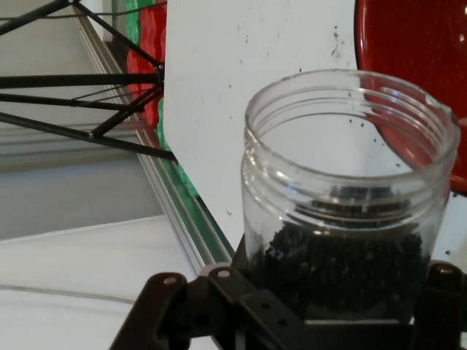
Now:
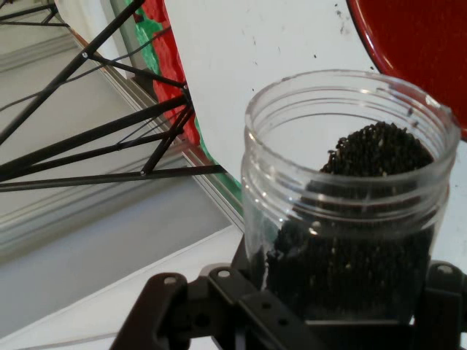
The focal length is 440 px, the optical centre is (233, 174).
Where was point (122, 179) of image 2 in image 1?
[72, 135]
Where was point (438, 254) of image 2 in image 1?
hidden
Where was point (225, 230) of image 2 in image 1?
[156, 218]
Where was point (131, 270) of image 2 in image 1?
[47, 229]
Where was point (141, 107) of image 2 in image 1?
[107, 72]
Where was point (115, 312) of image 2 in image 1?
[17, 266]
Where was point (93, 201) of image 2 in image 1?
[28, 149]
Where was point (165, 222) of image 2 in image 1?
[97, 192]
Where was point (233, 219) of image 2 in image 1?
[167, 210]
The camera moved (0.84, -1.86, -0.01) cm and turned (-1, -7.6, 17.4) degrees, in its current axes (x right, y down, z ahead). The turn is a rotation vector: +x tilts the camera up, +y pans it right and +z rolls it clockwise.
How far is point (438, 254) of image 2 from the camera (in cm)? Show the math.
Match in image 1: hidden, so can't triangulate
Depth: about 33.7 cm
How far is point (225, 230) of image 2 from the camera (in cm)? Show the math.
Match in image 1: (156, 218)
Lens distortion: small
With the camera's turn undone = (156, 218) rotated by (1, 7.6, -17.4) degrees = (230, 222)
Parallax in y = 222 - 230 = -8 px, too small to triangulate
Depth: about 96.1 cm
